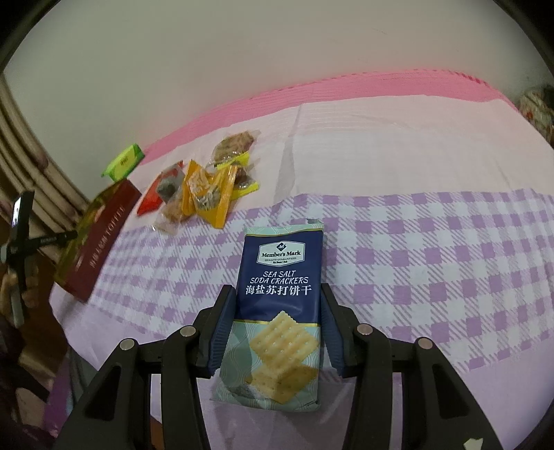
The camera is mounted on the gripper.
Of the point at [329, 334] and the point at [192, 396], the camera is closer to the point at [192, 396].
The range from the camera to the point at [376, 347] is 0.066 metres.
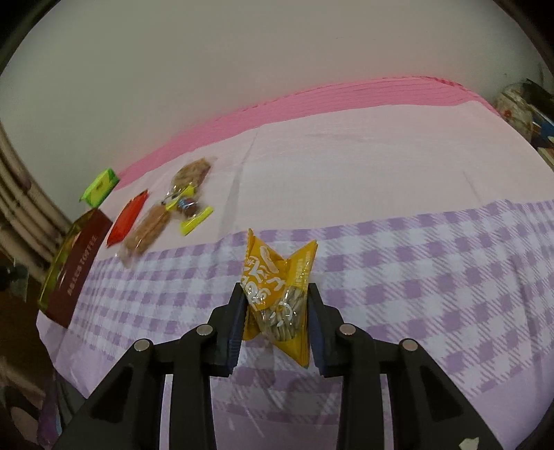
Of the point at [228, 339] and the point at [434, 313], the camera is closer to the point at [228, 339].
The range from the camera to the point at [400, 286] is 0.116 metres.
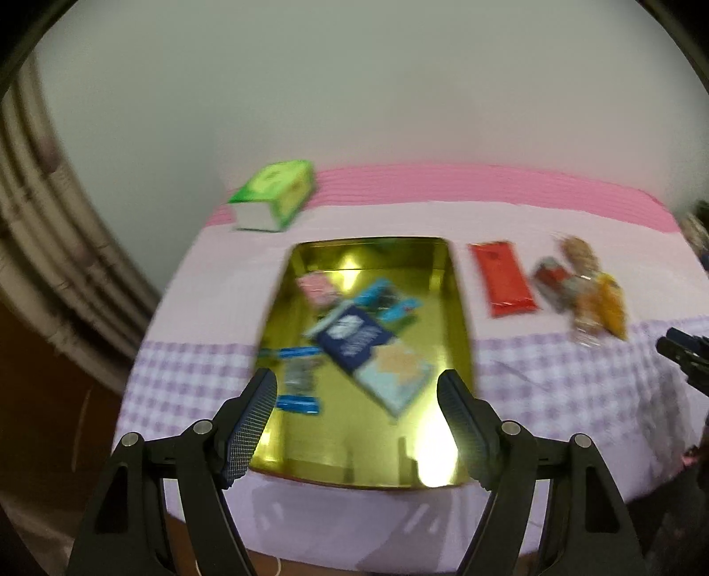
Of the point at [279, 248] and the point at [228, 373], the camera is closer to the point at [228, 373].
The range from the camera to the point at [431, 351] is 0.250 metres.
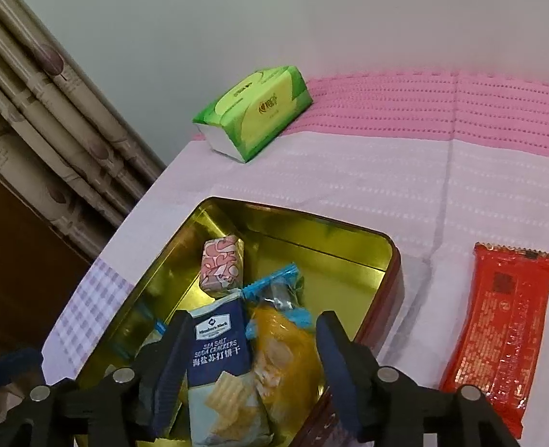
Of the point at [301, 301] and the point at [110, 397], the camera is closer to the point at [110, 397].
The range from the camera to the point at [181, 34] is 0.466 metres.
